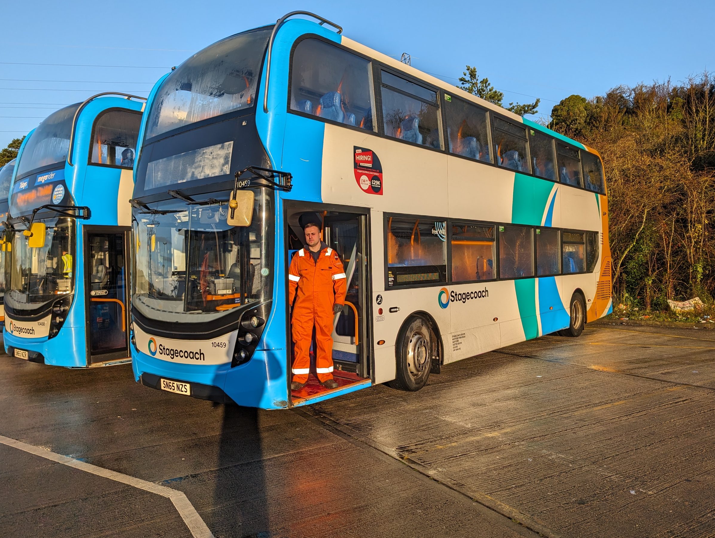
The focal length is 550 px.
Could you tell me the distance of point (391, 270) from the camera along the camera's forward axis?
7147 millimetres

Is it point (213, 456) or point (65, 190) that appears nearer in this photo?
point (213, 456)

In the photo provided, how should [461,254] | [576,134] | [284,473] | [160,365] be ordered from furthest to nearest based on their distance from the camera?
[576,134] > [461,254] > [160,365] > [284,473]

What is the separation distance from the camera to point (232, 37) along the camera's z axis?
637cm

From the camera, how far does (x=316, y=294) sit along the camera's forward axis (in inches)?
249

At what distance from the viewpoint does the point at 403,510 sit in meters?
4.06

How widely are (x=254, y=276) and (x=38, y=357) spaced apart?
16.8 ft

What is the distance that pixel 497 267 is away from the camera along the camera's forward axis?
31.1 ft

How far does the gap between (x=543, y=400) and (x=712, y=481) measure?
2687mm

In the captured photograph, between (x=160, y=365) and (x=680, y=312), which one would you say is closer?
(x=160, y=365)

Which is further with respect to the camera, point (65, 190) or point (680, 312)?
point (680, 312)

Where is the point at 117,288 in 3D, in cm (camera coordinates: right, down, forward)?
(-400, 32, 910)

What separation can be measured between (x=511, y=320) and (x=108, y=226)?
706 cm

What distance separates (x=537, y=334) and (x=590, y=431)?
5049 millimetres

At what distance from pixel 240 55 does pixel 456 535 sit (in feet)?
17.0

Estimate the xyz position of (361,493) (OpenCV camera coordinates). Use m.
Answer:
(0.03, 1.78, 4.36)

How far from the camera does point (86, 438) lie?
5.76m

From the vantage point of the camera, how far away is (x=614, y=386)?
7.84m

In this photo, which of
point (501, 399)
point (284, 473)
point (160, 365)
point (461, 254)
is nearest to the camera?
point (284, 473)

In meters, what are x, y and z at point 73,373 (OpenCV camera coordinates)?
(-4.94, 1.82, 9.52)

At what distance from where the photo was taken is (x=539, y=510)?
4047 mm

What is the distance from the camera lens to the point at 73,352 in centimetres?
824

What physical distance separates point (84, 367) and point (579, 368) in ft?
26.2
